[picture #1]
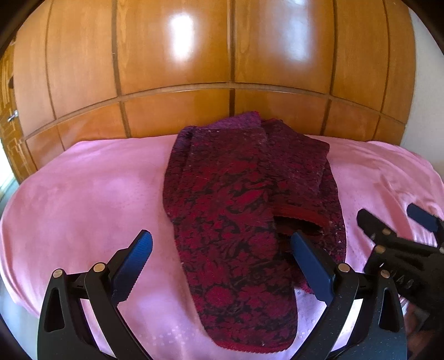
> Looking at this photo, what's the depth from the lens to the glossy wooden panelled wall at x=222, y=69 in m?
0.441 m
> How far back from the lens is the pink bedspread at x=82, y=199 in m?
0.280 m
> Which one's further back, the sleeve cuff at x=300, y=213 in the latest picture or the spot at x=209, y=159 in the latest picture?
the spot at x=209, y=159 in the latest picture
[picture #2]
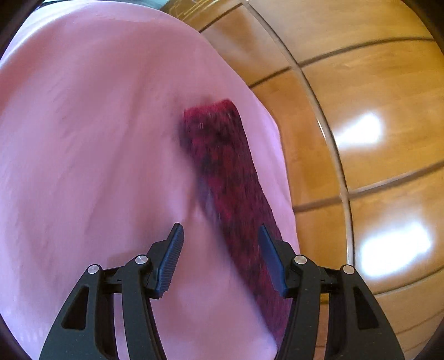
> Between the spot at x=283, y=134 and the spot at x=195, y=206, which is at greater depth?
the spot at x=283, y=134
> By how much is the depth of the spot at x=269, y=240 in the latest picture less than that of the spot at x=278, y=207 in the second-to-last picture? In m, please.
0.043 m
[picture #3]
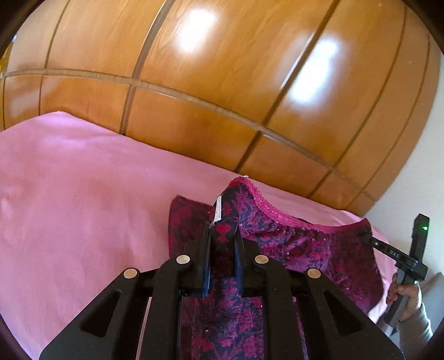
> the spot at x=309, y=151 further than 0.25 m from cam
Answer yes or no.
yes
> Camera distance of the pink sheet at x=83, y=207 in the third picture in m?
0.185 m
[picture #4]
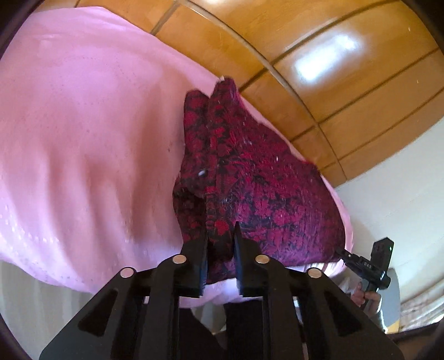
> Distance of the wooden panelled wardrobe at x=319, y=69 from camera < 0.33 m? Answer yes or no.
no
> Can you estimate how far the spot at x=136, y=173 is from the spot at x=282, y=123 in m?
0.676 m
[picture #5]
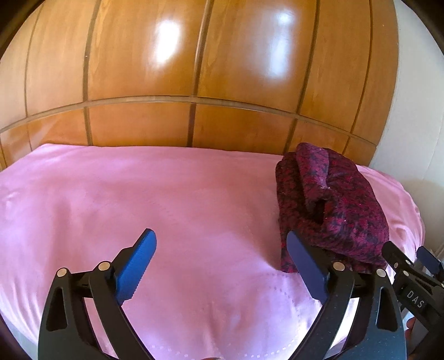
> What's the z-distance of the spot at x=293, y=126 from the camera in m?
0.584 m
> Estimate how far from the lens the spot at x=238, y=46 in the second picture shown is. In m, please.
0.404 m
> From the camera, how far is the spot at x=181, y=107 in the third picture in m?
0.383 m
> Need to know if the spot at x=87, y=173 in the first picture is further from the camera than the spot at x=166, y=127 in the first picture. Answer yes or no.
no
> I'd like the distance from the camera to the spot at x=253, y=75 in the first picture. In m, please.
0.459 m
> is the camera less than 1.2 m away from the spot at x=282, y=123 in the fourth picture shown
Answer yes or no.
yes
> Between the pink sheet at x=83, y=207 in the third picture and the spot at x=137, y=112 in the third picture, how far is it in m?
0.281 m
